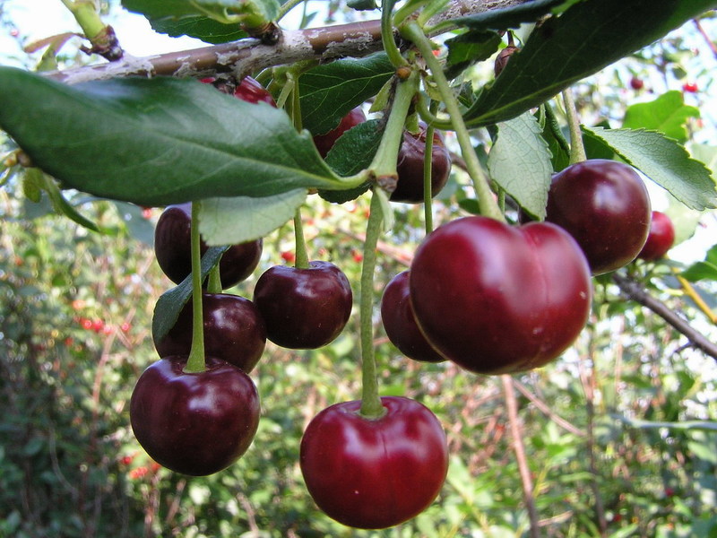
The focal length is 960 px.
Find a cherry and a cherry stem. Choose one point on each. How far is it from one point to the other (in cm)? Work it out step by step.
Cherry: pixel (500, 293), depth: about 12.5 cm
Cherry stem: pixel (367, 313), depth: about 14.4 cm
Gap across the image: about 1.7 cm
Depth gap = 14.4 - 12.5 = 1.9 cm
Total distance = sqrt(gap across the image^2 + depth gap^2) = sqrt(1.7^2 + 1.9^2) = 2.5 cm
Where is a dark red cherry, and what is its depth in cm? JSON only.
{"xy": [194, 415], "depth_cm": 15.6}
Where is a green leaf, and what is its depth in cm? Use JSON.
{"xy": [522, 163], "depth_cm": 15.4}
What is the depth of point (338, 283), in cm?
18.5
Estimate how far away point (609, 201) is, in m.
0.155
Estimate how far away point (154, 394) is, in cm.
15.9
